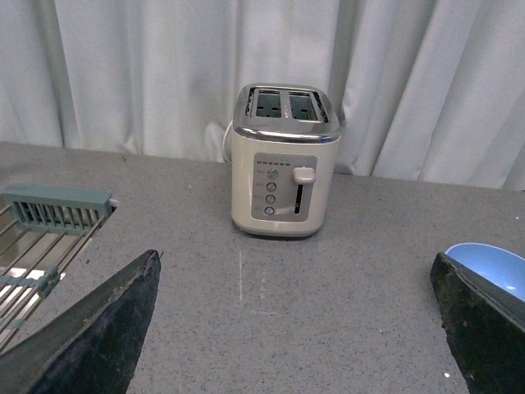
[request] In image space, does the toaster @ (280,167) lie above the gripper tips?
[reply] yes
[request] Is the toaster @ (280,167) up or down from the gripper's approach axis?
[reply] down
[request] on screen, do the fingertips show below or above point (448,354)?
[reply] above
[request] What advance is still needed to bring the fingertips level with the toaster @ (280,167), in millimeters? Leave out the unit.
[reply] 322
